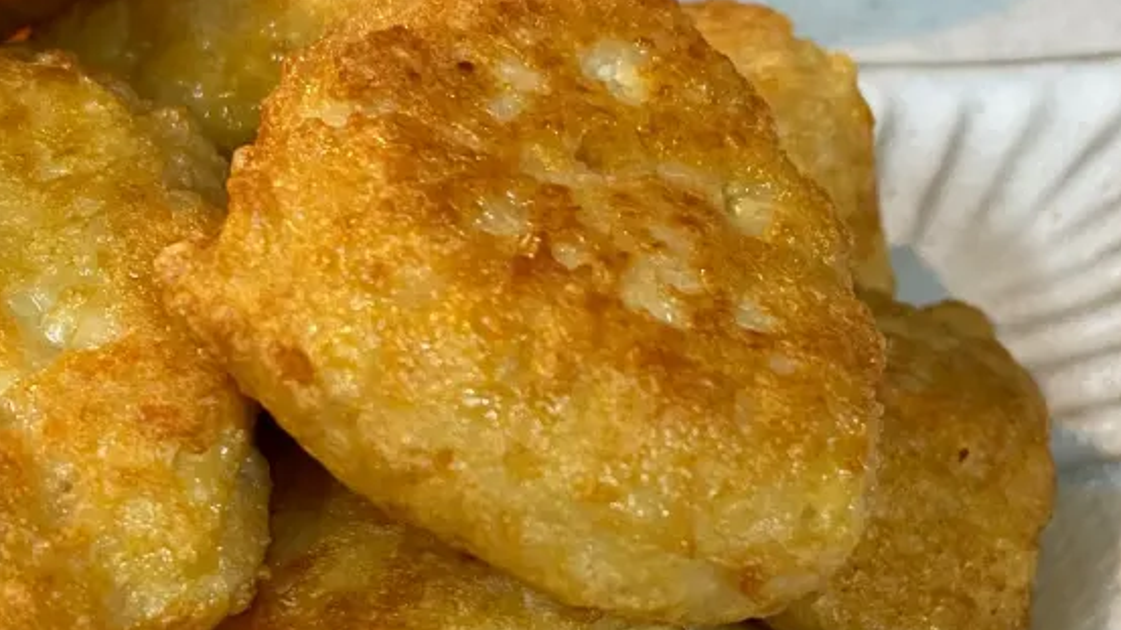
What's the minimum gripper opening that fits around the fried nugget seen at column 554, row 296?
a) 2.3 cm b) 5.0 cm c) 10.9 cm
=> b
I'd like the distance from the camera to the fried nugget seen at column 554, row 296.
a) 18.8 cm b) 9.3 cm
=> a
